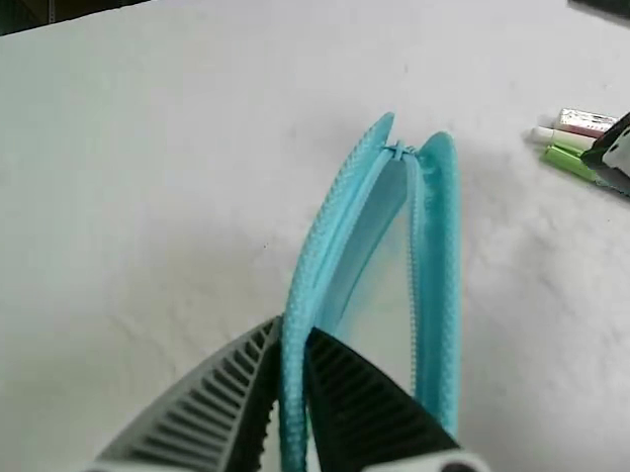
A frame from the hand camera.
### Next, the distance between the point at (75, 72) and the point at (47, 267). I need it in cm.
19.1 centimeters

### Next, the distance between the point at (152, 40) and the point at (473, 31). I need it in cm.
29.5 centimeters

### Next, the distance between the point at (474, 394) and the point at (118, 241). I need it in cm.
28.0 centimeters

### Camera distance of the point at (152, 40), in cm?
43.1 centimeters

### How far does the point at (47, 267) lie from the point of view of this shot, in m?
0.351 meters

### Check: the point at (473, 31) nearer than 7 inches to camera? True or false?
False

